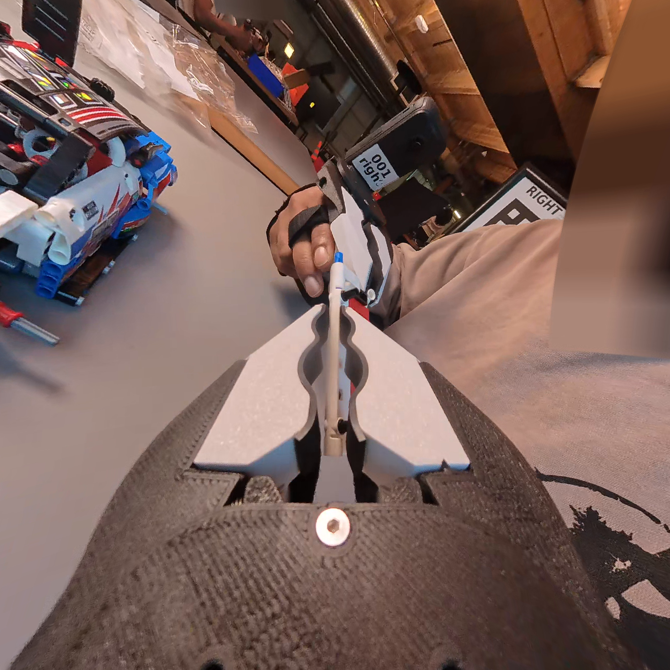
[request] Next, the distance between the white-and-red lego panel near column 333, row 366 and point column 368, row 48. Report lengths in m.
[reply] Around 6.694 metres.
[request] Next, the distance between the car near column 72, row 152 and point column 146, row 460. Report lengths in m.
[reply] Around 0.148 metres.
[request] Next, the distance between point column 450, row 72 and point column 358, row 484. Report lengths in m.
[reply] Around 6.616 metres.
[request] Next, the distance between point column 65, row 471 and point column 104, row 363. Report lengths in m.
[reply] Around 0.053 metres.
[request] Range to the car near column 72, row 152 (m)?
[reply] Looks like 0.127 metres.
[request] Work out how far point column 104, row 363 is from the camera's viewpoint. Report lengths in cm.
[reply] Roughly 14.1 centimetres from the viewpoint.
